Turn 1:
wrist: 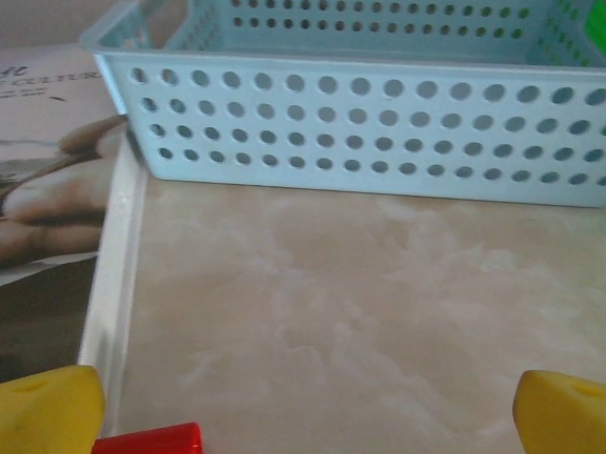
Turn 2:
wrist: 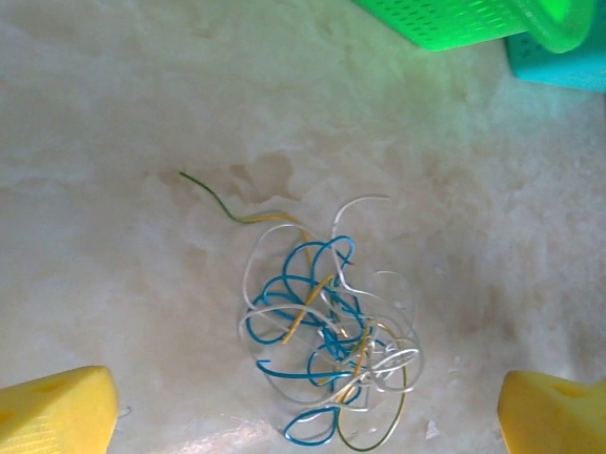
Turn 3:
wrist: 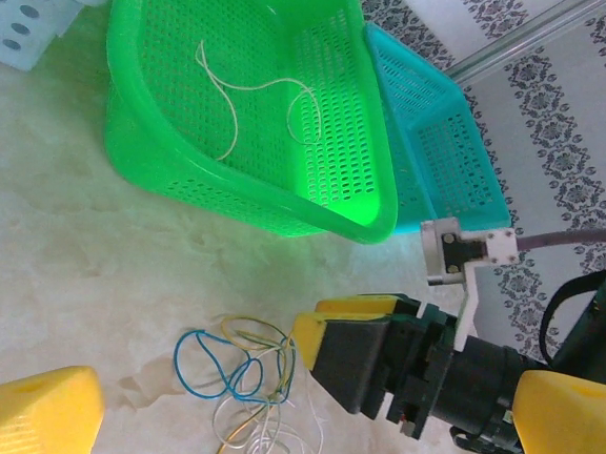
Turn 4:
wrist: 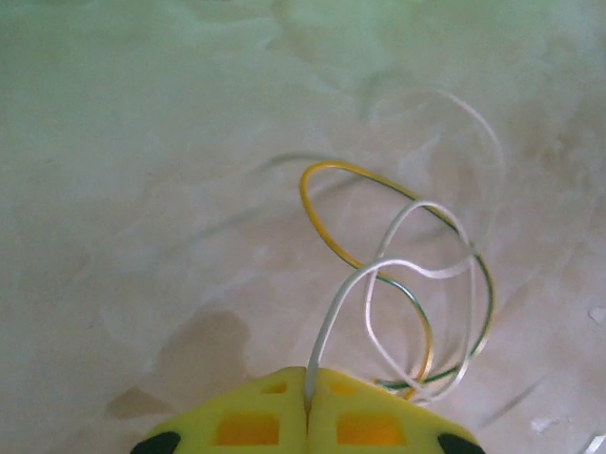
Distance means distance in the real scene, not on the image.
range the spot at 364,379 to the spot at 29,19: 0.13 metres
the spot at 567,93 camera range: 0.17 metres
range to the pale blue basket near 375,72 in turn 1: 0.18 metres
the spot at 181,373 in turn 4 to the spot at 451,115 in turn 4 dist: 0.12 metres
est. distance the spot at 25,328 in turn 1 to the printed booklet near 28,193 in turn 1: 0.07 metres
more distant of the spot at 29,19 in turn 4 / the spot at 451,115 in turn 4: the spot at 451,115 in turn 4
